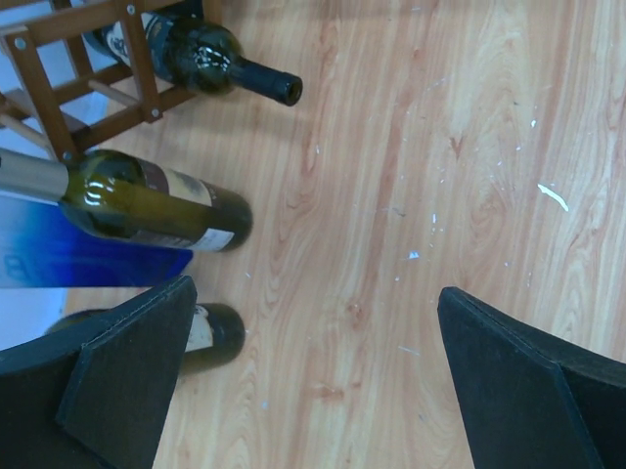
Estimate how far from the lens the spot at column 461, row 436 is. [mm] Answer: 386 mm
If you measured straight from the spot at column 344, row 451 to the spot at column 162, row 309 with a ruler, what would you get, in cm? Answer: 37.3 cm
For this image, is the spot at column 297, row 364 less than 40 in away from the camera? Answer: yes
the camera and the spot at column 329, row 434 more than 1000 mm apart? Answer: no
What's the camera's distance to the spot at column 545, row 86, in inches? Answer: 15.4 in
